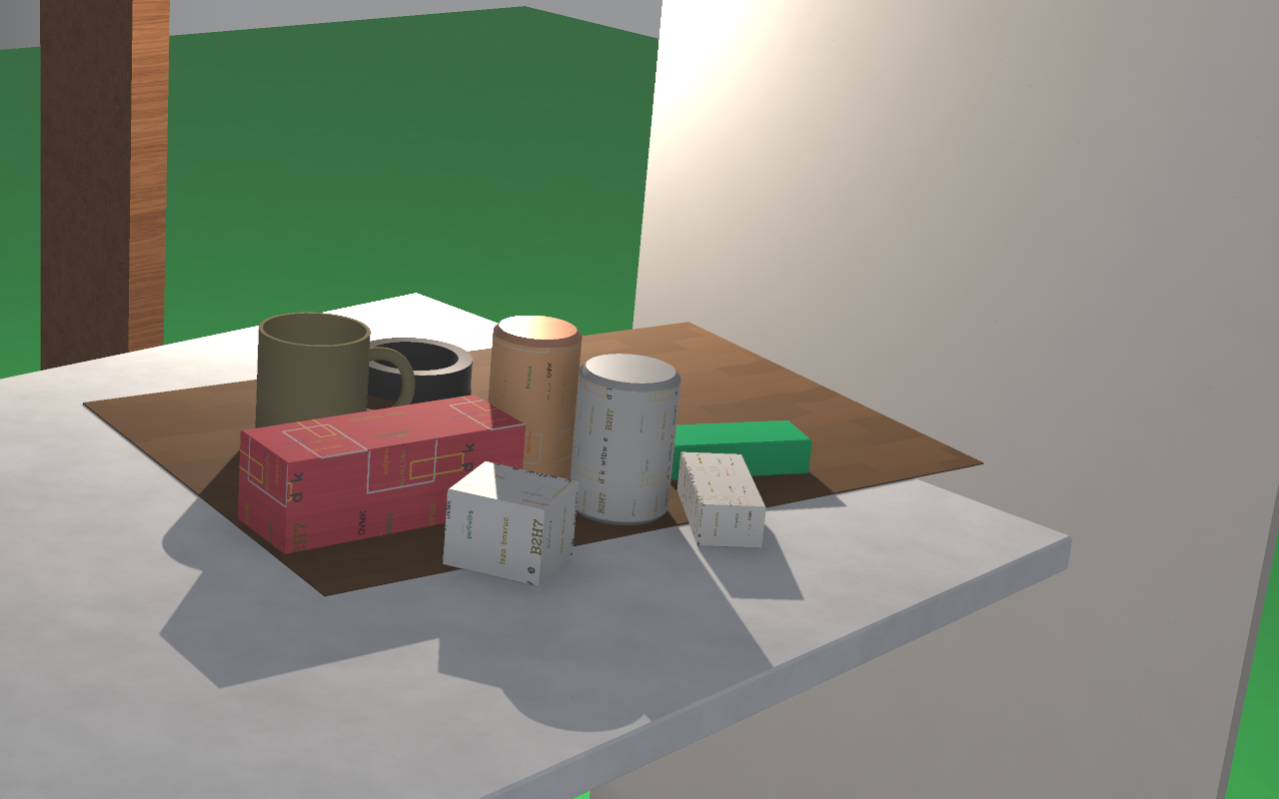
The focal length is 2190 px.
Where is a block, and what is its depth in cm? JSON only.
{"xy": [750, 442], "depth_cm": 170.0}
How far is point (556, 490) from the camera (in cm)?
149.4
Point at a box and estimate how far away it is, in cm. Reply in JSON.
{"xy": [720, 500], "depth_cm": 156.8}
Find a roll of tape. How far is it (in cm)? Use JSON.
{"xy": [423, 356], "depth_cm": 188.1}
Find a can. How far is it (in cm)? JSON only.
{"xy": [625, 437], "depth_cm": 156.6}
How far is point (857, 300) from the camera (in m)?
2.170
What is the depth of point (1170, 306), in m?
1.940
